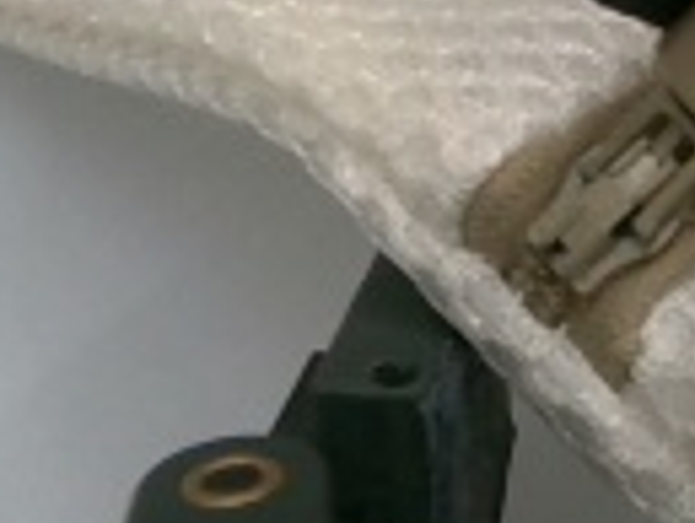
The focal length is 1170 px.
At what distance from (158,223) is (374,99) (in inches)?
2.42

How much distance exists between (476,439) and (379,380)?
1.2 cm

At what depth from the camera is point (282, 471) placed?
6.4 cm

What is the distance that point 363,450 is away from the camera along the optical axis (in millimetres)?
67

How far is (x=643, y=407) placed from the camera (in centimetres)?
7.0

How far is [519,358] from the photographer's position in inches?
2.76

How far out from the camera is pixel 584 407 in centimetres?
7.0

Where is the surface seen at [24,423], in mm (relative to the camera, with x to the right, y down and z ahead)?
(-30, 16, 123)

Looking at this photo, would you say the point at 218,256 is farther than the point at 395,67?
Yes

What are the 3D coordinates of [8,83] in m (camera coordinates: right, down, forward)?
(-0.037, -0.020, 0.142)

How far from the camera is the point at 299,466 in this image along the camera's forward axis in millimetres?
64

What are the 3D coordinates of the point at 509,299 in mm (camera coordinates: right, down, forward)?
(10, 2, 70)

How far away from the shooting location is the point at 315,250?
134 mm

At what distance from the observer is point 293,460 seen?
0.065 m

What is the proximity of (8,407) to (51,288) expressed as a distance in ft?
0.043

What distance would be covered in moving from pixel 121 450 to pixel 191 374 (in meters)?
0.010

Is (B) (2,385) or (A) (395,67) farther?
(B) (2,385)

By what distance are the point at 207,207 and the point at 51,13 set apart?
1.55 inches

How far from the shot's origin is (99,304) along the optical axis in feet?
0.425
